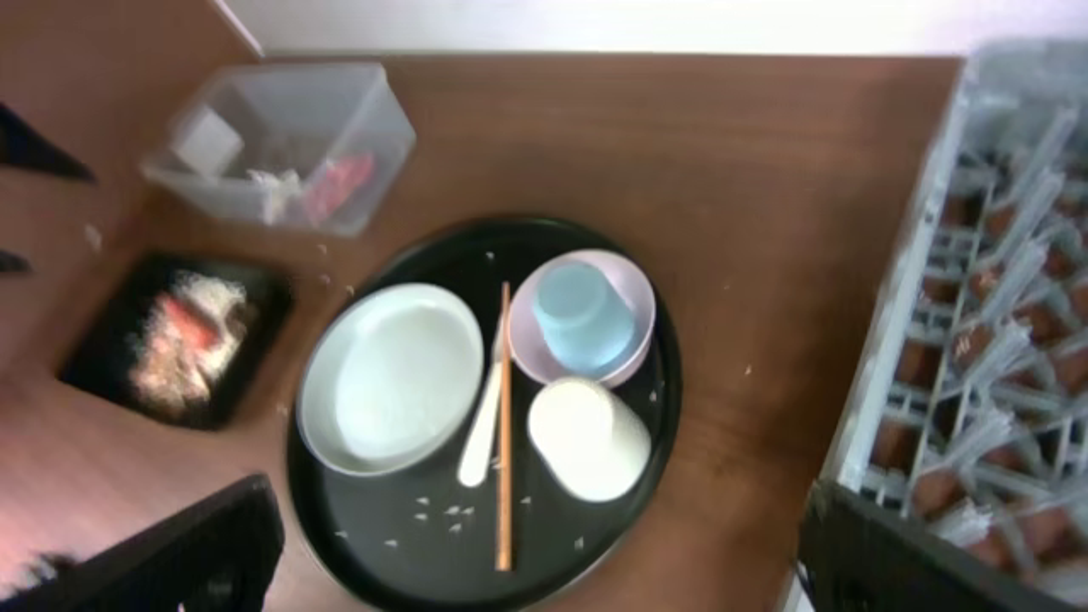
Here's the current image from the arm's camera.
Input: Along the camera's axes, how far is it from the light blue cup at (583, 315) to the shallow black tray at (99, 364) in each of left/right, up/down and forward/back? I need it in centimetres. Positive means left and down and forward. Return JSON.
Output: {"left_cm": 55.3, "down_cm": 6.4, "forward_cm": 26.0}
Input: Is the light blue cup at (583, 315) thinner than 5 cm in width? Return JSON.
Output: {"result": false}
